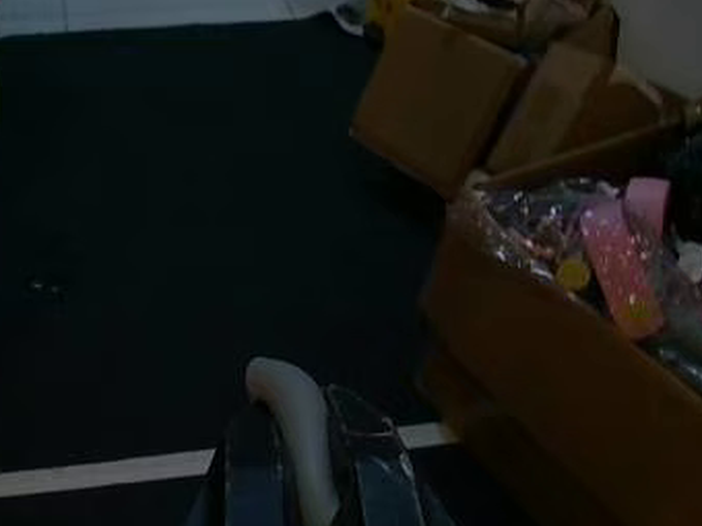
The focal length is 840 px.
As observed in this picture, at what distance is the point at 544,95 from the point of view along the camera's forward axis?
1310 millimetres

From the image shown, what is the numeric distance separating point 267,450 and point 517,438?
975mm

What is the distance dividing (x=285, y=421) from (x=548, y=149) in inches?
48.80

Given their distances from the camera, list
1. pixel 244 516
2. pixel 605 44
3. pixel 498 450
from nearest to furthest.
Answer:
pixel 244 516, pixel 498 450, pixel 605 44

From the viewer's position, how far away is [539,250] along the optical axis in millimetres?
894

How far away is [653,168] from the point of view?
1091 millimetres

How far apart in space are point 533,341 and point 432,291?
16.1 cm

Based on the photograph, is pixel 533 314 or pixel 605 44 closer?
pixel 533 314

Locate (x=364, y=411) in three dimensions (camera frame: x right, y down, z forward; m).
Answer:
(0.001, 0.016, 0.092)

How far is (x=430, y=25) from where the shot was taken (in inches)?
56.40

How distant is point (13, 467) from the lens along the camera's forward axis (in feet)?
3.356

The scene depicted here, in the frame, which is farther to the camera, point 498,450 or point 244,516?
point 498,450

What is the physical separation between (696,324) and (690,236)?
0.541 feet

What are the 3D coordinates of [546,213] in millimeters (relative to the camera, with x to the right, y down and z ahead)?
(196, -50, 903)

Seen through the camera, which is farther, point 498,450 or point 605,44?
point 605,44

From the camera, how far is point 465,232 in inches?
37.19

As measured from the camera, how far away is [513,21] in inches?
53.58

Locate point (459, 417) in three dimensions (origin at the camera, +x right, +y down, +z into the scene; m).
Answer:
(0.138, 0.201, 1.117)

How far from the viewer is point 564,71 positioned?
4.247 feet

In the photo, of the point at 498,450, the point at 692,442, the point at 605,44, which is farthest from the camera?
the point at 605,44

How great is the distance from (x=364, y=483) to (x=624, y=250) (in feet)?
2.655

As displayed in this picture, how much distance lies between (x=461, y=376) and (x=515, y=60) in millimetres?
525

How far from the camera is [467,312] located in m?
0.996
